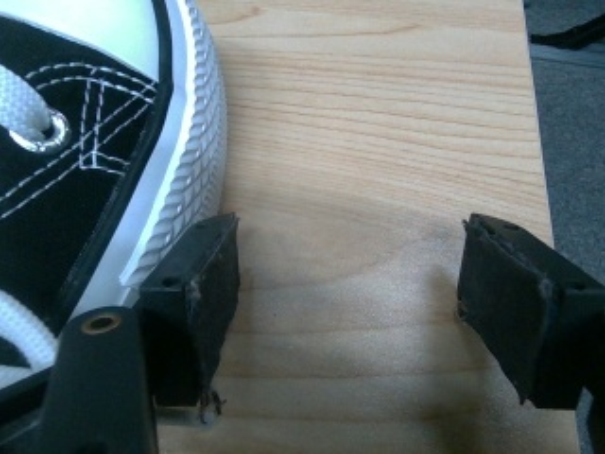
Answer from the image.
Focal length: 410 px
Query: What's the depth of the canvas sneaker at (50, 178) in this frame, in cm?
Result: I'd estimate 7.8 cm.
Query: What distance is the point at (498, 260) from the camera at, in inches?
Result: Around 3.1 in.
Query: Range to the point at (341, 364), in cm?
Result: About 10.1 cm.
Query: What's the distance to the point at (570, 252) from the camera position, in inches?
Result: It's roughly 31.7 in from the lens.
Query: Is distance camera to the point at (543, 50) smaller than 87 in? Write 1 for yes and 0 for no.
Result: 1
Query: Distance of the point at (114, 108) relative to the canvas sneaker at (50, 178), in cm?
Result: Looks like 2.1 cm.
